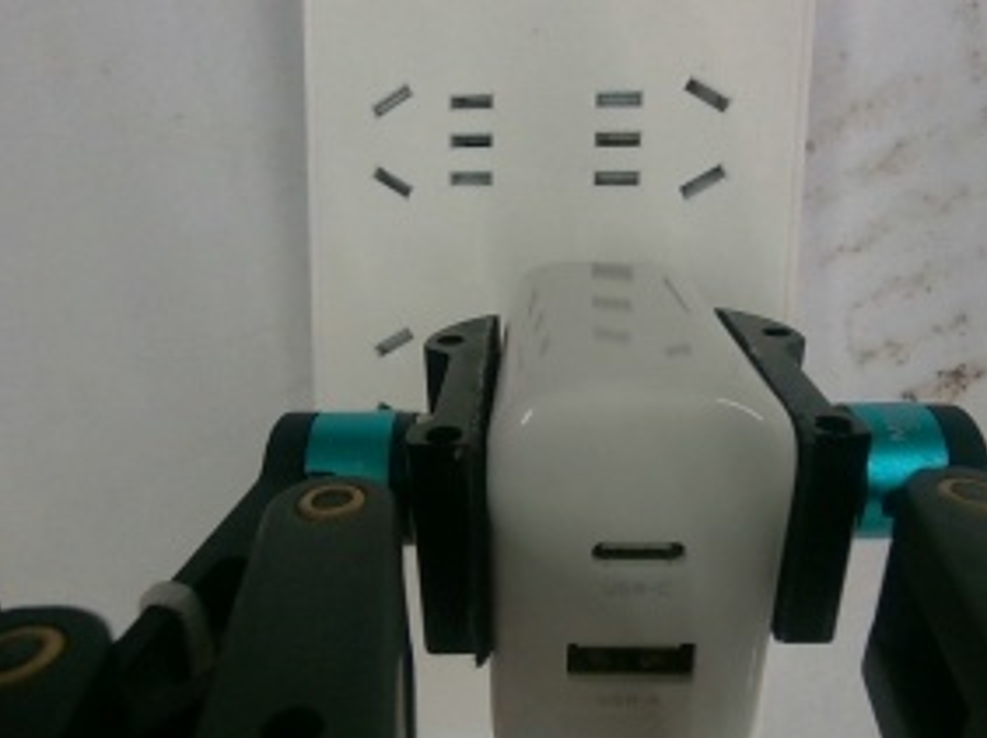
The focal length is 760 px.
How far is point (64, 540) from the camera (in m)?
0.194
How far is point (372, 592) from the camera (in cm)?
6.4
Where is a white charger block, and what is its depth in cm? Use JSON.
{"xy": [642, 428], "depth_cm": 7.7}
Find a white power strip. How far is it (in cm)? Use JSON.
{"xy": [544, 131], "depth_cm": 12.8}
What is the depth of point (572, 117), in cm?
12.7
